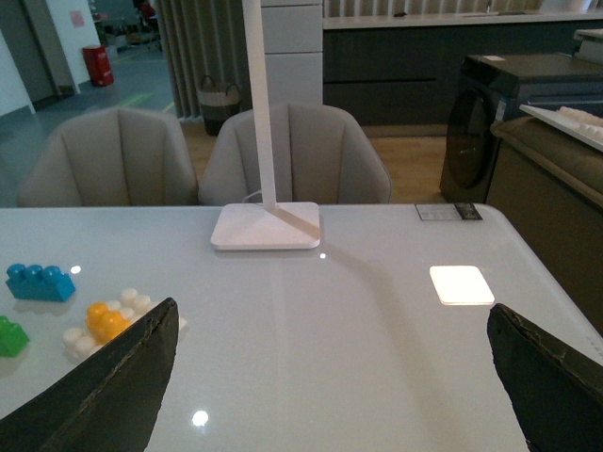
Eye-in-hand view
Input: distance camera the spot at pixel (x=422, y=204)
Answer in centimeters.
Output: Roughly 89 centimeters.
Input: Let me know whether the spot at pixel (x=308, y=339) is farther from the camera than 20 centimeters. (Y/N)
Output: Y
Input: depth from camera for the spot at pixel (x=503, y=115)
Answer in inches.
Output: Looks like 68 inches.
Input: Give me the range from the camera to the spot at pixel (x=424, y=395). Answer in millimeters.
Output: Around 477 millimeters.
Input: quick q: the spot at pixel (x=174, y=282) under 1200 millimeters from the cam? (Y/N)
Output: Y
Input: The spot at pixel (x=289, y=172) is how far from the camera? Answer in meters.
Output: Its depth is about 1.10 meters.
